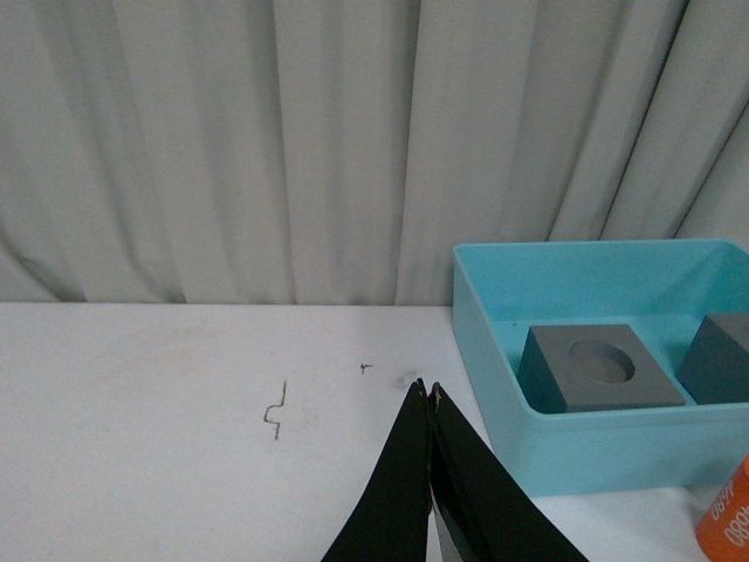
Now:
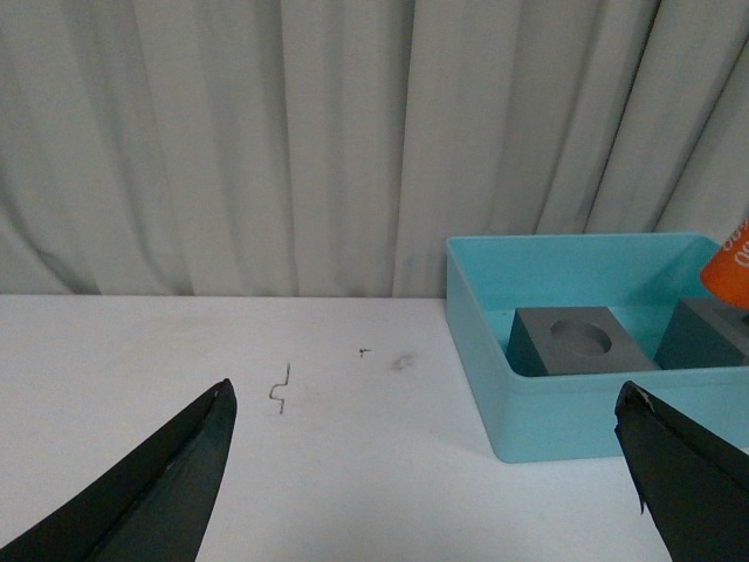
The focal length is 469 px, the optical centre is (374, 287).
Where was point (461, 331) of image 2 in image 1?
[470, 348]
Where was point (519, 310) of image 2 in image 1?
[533, 329]
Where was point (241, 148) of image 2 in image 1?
[232, 149]
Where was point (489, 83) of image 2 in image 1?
[503, 79]
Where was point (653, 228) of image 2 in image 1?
[675, 233]
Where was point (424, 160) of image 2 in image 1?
[430, 163]
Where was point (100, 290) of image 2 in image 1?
[86, 298]
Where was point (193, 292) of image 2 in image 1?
[185, 299]
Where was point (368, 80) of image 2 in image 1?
[369, 75]
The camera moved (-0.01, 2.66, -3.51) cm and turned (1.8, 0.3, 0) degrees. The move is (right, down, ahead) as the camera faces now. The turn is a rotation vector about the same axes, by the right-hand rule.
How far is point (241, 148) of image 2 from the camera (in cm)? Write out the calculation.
Same point in image 1: (232, 149)
Lens distortion: small
Corrected for the turn = (232, 149) rotated by (-1.8, -0.3, 0) degrees = (231, 165)
Shift in y = 165 − 148 = 17 px
Pixels from centre = 165 − 287 = -122 px
Depth = (focal length × move down − pixels from centre × move ahead) / shift = (469 × 2.66 − (-122) × (-3.51)) / 17 = (1247.54 − 428.22) / 17 = 819.32 / 17 = 48.2 cm
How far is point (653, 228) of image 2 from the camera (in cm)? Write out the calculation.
Same point in image 1: (675, 233)
Lens distortion: small
Corrected for the turn = (675, 233) rotated by (-1.8, -0.3, 0) degrees = (671, 248)
Shift in y = 248 − 228 = 20 px
Pixels from centre = 248 − 287 = -39 px
Depth = (focal length × move down − pixels from centre × move ahead) / shift = (469 × 2.66 − (-39) × (-3.51)) / 20 = (1247.54 − 136.89) / 20 = 1110.65 / 20 = 55.5 cm
